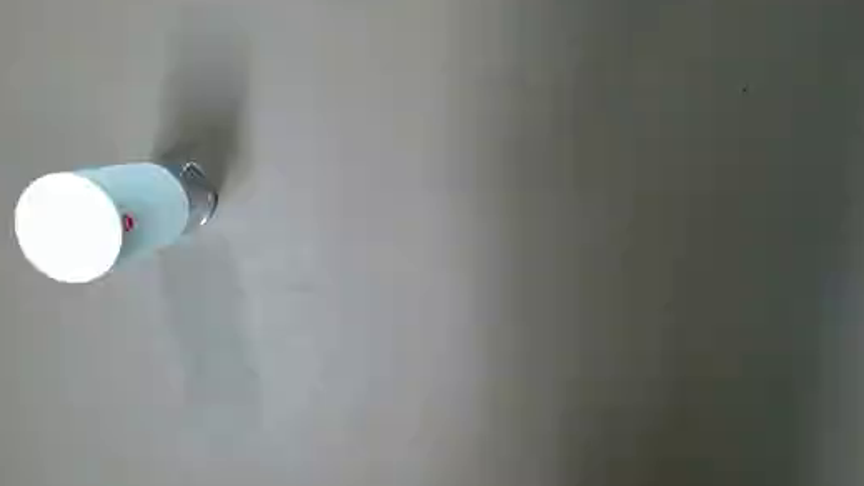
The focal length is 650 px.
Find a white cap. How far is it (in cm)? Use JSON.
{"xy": [69, 222], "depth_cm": 34.2}
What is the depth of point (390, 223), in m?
0.510
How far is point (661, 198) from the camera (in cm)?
49.4
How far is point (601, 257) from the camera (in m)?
0.507
